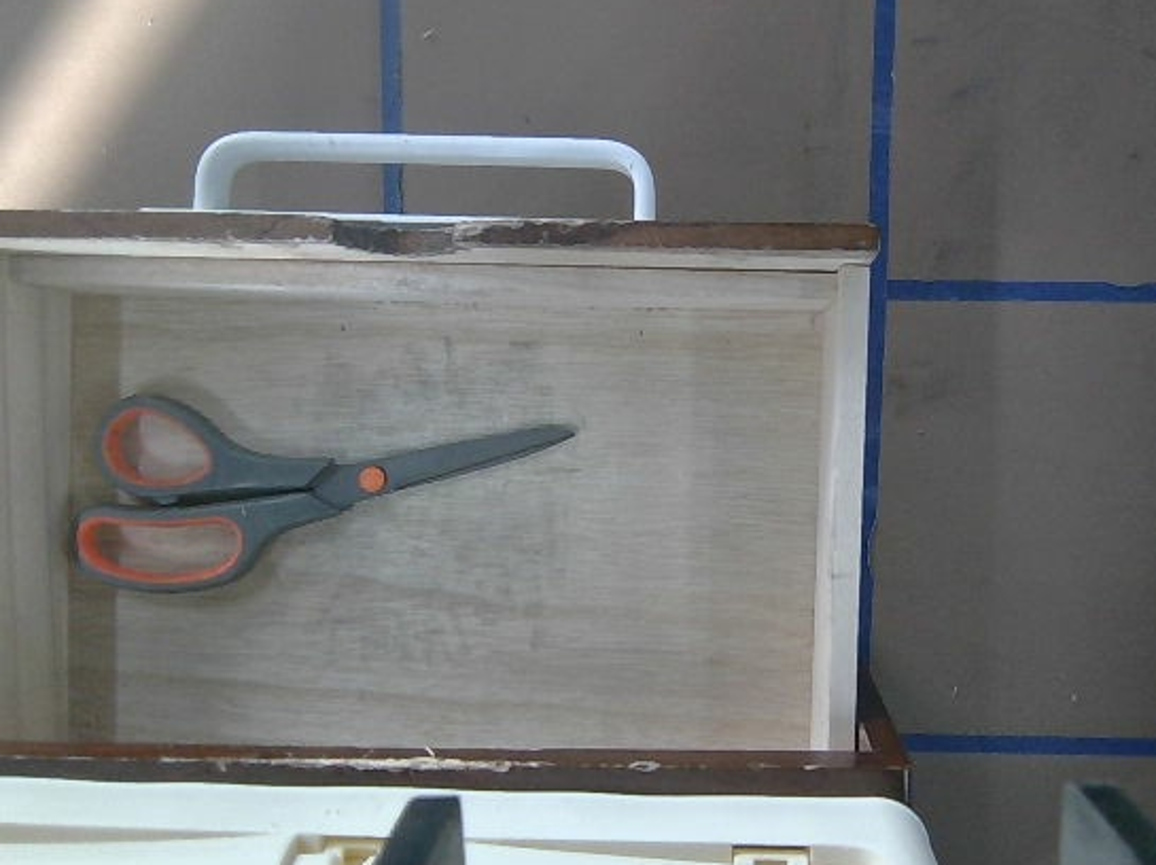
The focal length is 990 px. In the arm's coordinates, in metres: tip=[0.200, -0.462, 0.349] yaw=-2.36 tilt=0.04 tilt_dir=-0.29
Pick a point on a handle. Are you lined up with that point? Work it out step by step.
Handle: pixel (228, 153)
Spot straight below the gripper: (730, 561)
Error right in the image ≈ -0.175 m
Error up in the image ≈ 0.153 m
Image right, in the arm's axes = (cos(yaw), sin(yaw)) = (cos(-2.36), sin(-2.36)) = (-0.710, -0.704)
Image up, in the arm's axes = (-sin(yaw), cos(yaw)) = (0.704, -0.710)
Move = error right · image right + error up · image up = -0.175 · (-0.710, -0.704) + 0.153 · (0.704, -0.710) = (0.232, 0.015) m
New position = tip + move = (0.200, -0.462) + (0.232, 0.015) = (0.432, -0.447) m
Length of the move = √(0.232² + 0.015²) = 0.232 m
Lined up (within 0.02 m)? 0.232 ≥ 0.02, so no
